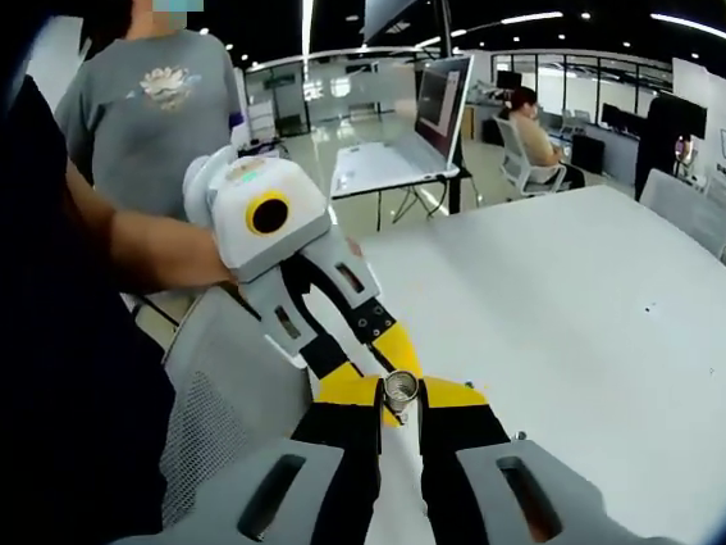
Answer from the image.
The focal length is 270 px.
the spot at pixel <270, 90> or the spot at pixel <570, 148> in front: spot at pixel <570, 148>
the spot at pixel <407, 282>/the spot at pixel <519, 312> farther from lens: spot at pixel <407, 282>
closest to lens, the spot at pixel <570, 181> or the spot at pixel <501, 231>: spot at pixel <501, 231>
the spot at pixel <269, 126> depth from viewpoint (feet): 14.9
